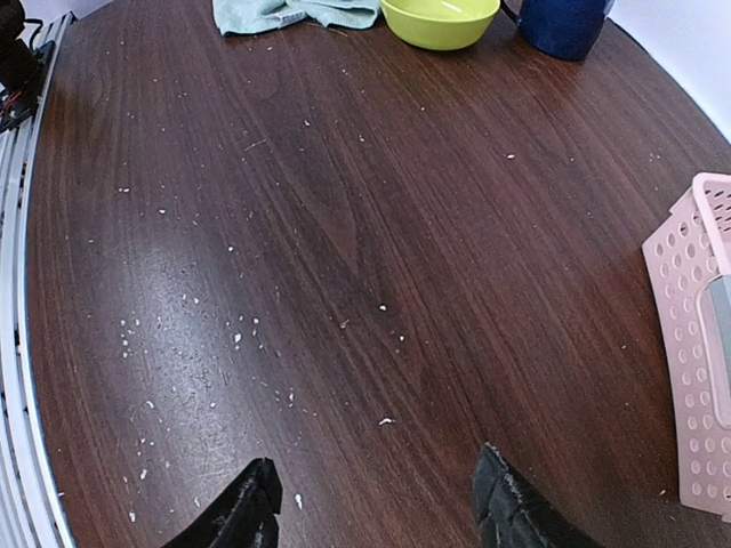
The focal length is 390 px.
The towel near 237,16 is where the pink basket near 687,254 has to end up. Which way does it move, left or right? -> left
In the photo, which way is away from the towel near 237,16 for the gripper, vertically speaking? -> down
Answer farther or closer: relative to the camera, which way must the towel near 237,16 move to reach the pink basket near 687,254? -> closer
